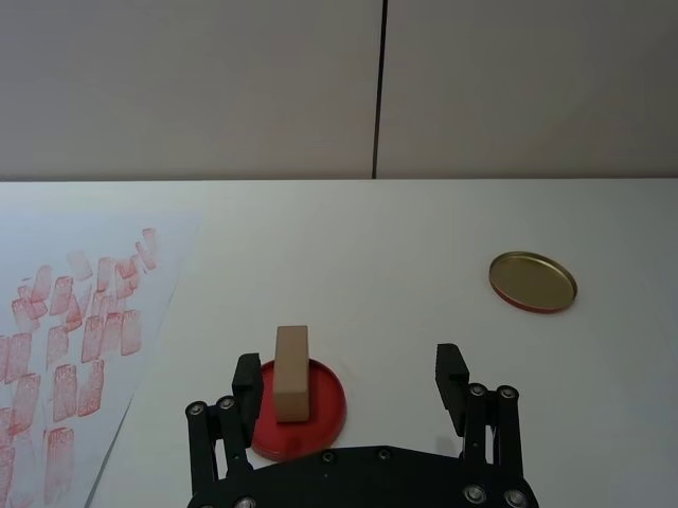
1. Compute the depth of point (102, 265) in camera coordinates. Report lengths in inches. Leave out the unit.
13.3
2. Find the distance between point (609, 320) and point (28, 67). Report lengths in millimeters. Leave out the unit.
517
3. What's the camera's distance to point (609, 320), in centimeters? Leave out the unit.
29.8
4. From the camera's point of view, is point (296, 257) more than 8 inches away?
Yes
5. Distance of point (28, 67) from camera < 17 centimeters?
No
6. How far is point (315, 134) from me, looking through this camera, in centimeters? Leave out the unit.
40.5
